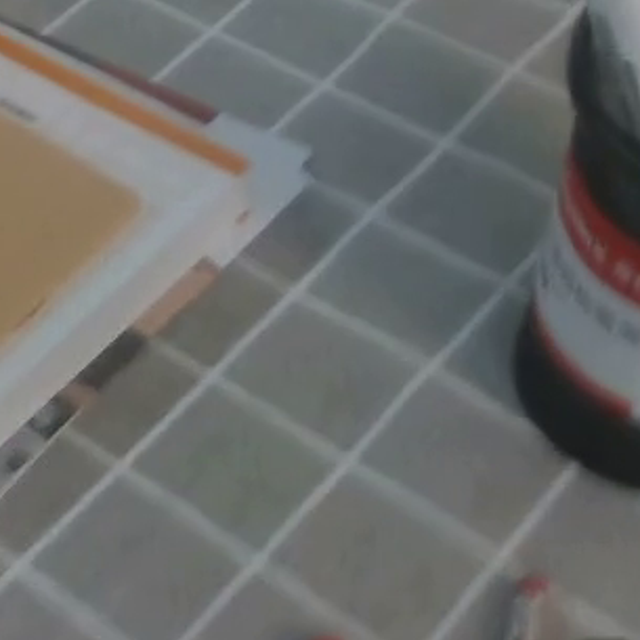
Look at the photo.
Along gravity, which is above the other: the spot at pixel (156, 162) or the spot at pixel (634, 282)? It's the spot at pixel (634, 282).
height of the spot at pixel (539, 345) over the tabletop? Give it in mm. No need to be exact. Its height is 23 mm.
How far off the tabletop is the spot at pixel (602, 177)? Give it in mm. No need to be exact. Its height is 86 mm.
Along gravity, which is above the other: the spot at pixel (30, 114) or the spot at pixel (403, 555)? It's the spot at pixel (30, 114).
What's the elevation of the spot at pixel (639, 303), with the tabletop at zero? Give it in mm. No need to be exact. It's 61 mm up.
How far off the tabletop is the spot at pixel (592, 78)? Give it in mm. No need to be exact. Its height is 100 mm.
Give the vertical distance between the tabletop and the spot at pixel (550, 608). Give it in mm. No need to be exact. Its height is 0 mm.
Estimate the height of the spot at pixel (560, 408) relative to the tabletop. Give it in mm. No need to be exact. It's 15 mm up.
